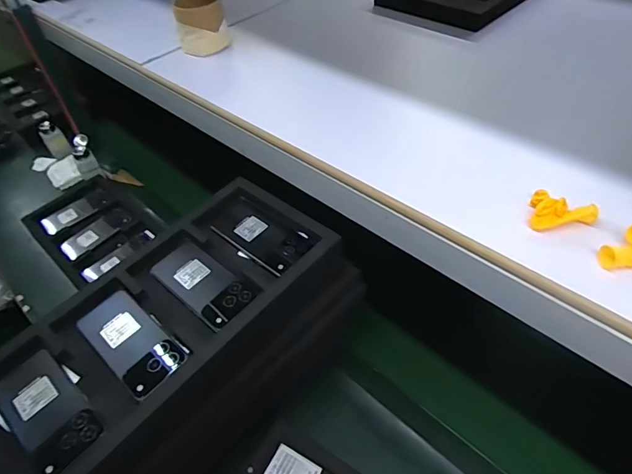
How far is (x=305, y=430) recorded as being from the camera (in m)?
0.790

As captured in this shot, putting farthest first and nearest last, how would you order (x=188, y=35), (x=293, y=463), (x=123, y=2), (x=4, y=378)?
(x=123, y=2) → (x=188, y=35) → (x=293, y=463) → (x=4, y=378)

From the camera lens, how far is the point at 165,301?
1.884 ft

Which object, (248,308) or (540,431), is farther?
(540,431)

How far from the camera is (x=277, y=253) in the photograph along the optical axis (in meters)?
0.619

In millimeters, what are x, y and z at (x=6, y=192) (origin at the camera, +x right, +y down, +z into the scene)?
(-812, -116, 1109)

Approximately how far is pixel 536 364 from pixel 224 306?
613 mm

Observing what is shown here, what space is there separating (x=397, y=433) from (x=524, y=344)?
1.013 ft

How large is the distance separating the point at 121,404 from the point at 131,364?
1.93 inches

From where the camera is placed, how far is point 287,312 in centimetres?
58.8

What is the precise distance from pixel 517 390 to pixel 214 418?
58.1 centimetres

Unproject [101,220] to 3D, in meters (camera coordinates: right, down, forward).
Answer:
(-0.524, -0.040, 1.034)

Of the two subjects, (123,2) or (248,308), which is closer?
(248,308)

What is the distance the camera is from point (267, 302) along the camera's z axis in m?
0.551

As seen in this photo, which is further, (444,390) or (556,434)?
(444,390)

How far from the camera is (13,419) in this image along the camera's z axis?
48.0 centimetres

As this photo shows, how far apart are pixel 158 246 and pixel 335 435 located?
17.80 inches

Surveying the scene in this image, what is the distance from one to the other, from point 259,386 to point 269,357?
53 mm

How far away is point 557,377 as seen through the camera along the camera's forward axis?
0.798 m

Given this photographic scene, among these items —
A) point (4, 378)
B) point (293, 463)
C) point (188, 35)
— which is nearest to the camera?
point (4, 378)

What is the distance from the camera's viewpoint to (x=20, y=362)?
52.1cm

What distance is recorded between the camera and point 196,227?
2.140 ft

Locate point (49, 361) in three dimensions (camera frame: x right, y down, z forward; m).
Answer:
(-0.330, 0.154, 0.525)
